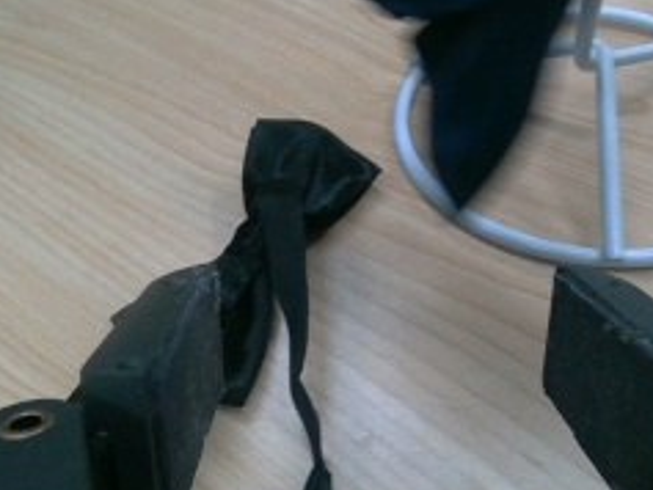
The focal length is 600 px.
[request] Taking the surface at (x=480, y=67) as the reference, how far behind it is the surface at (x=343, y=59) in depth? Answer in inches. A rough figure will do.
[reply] 5in
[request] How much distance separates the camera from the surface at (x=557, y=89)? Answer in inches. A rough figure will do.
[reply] 9in
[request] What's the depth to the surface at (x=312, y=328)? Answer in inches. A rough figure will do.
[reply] 7in
